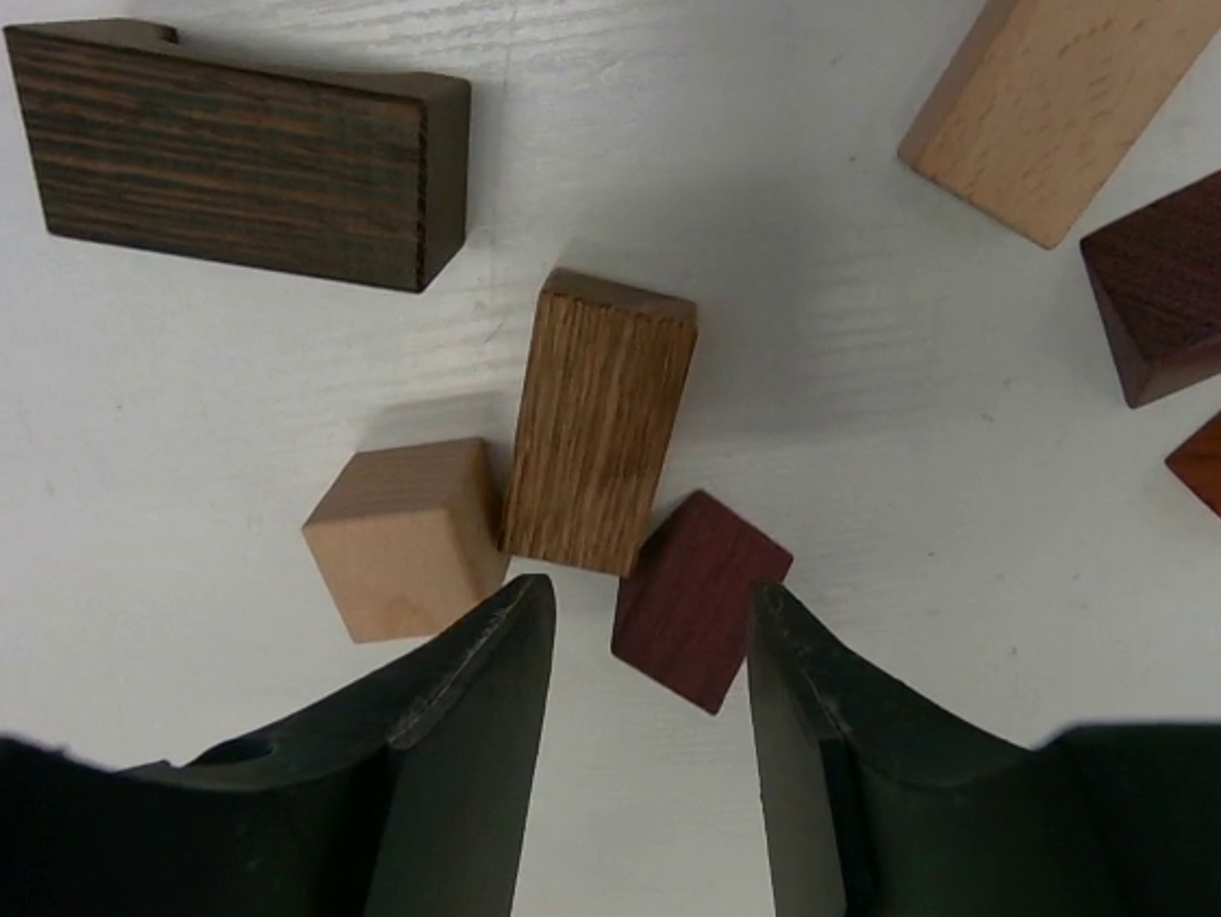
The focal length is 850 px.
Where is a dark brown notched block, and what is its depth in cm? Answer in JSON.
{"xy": [174, 151], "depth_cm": 12.6}
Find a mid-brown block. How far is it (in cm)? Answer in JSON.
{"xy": [400, 531], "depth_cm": 16.1}
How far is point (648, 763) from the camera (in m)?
0.236
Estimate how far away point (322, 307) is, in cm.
16.9
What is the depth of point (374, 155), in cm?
12.6
